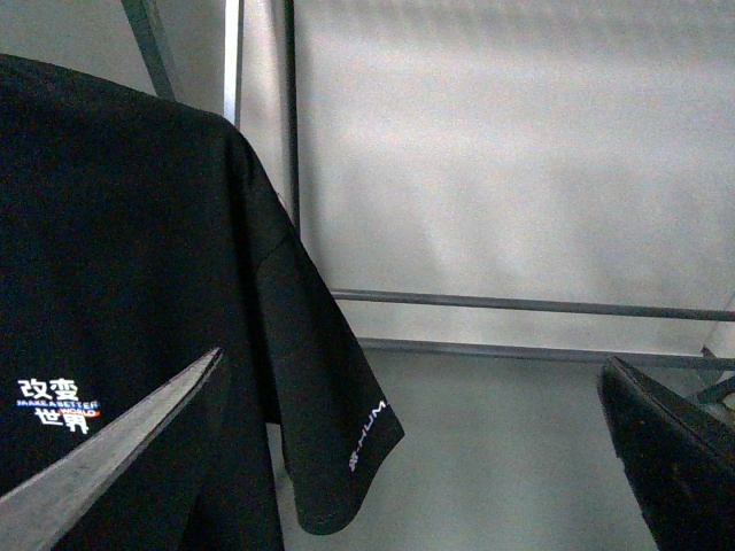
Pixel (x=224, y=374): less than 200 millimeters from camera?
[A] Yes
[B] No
A

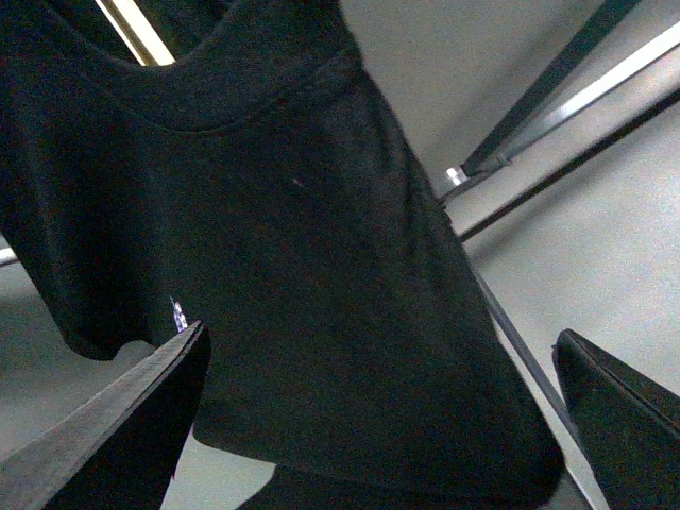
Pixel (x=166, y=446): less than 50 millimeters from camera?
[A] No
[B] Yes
A

